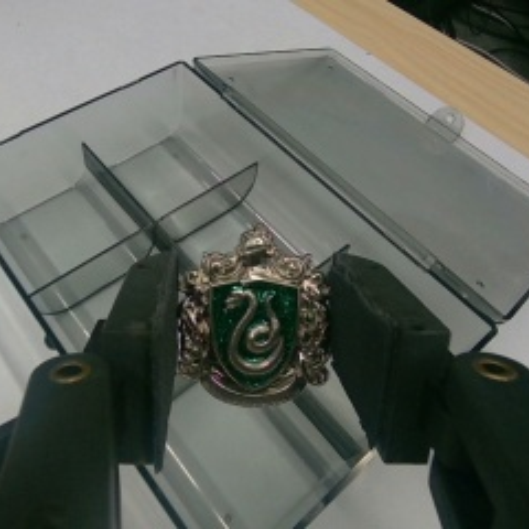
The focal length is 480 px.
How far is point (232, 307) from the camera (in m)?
0.09
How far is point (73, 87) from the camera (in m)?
0.28
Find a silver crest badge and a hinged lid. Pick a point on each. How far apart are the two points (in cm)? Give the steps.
Silver crest badge: pixel (254, 305), depth: about 8.5 cm
Hinged lid: pixel (466, 217), depth: about 24.2 cm
Difference in the image plane: about 12.5 cm
Depth difference = 24.2 - 8.5 = 15.7 cm
Total distance = sqrt(difference in the image plane^2 + depth difference^2) = sqrt(12.5^2 + 15.7^2) = 20.1 cm
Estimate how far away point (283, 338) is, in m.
0.09
